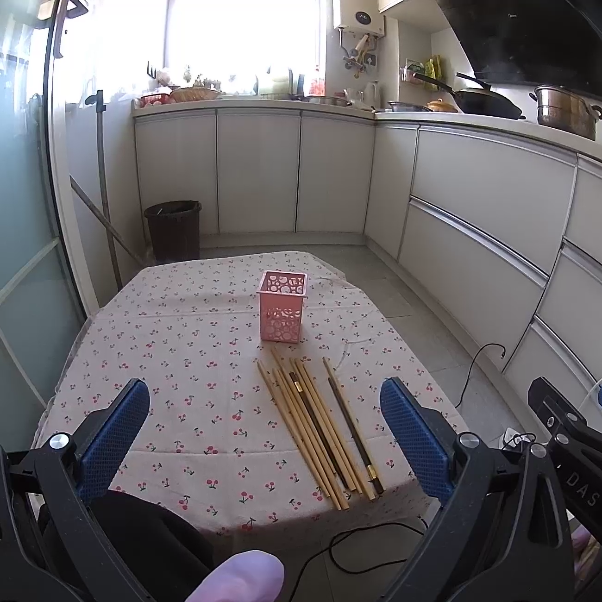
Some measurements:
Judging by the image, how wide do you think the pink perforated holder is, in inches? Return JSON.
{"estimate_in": 2.7}

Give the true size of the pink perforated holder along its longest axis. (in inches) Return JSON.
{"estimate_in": 4.8}

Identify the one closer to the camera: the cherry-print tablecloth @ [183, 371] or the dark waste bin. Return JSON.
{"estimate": "cherry-print tablecloth"}

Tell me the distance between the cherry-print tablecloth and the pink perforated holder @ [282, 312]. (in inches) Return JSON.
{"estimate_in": 7.3}

